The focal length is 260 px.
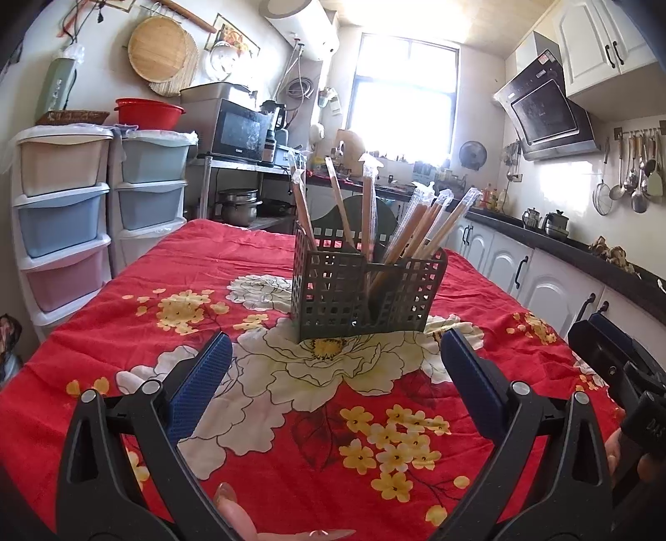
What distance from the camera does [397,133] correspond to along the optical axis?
2.326 m

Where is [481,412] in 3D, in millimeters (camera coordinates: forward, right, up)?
(66, 51, -50)

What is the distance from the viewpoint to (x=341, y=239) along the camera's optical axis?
319 millimetres

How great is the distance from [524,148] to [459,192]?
823mm

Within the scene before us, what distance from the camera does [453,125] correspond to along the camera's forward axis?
7.073 feet

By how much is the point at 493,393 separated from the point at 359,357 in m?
0.197

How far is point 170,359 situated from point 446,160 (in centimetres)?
265.6

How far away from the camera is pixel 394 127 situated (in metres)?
2.319

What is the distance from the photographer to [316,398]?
195 mm

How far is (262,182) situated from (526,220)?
2.008 meters

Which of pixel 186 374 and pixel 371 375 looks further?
pixel 371 375

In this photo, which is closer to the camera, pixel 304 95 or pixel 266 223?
pixel 266 223

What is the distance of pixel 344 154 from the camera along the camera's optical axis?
7.637 feet

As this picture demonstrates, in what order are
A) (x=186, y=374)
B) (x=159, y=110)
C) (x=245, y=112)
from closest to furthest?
(x=186, y=374) → (x=159, y=110) → (x=245, y=112)

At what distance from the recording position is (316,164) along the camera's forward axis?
2380mm

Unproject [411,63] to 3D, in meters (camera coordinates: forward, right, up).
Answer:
(2.089, 0.869, 2.247)

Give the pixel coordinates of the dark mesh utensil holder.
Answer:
(366, 287)

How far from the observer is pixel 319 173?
2.360m
